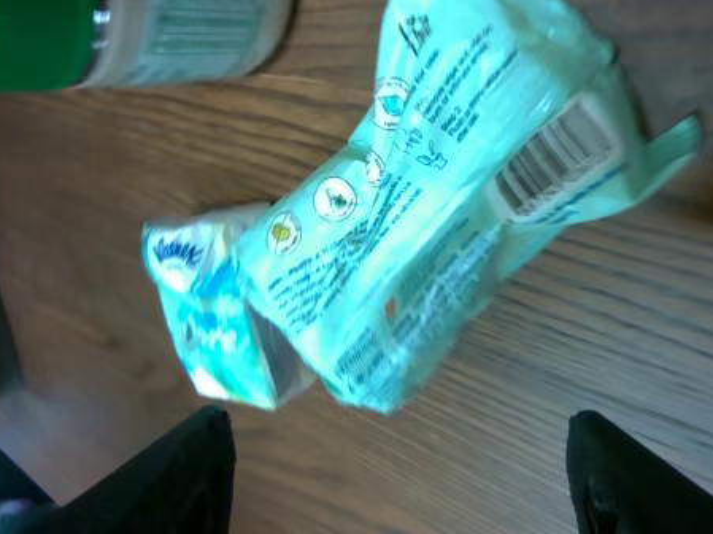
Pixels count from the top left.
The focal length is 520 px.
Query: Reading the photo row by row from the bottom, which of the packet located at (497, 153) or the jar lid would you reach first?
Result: the packet
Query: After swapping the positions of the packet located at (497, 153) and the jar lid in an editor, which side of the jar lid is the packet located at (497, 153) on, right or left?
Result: left
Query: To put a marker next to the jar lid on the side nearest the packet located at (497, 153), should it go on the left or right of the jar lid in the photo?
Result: right
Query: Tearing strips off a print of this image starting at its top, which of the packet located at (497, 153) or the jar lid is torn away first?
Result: the jar lid
